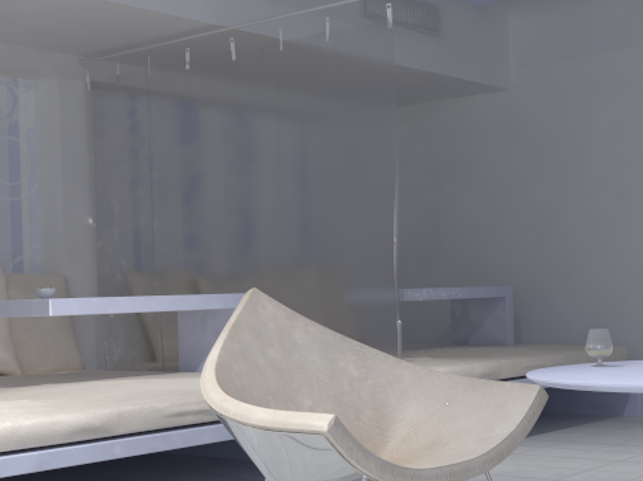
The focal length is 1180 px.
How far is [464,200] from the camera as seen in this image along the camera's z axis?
303 inches

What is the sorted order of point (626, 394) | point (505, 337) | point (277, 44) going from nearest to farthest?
point (277, 44) → point (626, 394) → point (505, 337)

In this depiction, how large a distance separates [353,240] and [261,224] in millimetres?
545

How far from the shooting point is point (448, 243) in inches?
306

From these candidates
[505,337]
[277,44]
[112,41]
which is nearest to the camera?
[277,44]

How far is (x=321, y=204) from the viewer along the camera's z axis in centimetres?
510

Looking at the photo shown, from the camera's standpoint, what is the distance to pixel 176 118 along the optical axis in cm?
571

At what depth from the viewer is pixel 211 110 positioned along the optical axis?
5553mm

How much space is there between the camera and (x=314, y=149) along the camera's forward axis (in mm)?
5098

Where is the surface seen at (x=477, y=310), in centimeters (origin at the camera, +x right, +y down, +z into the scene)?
(94, 42, 704)

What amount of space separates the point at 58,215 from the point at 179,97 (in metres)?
0.94

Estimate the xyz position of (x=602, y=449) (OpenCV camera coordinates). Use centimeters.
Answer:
(125, 93, 514)

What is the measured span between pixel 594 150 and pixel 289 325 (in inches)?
164

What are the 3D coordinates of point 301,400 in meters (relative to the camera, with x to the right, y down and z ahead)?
(-0.05, 0.44, 3.22)

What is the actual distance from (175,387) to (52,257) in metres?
1.98

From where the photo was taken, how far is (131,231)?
591 centimetres

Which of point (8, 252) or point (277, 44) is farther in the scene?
point (8, 252)

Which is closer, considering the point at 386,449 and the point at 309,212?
the point at 386,449

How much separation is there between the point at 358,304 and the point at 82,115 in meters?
2.07

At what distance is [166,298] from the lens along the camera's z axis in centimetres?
493

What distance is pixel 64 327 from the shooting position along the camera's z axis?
5839mm

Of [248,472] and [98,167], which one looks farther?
[98,167]

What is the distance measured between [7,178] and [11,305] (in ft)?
5.12
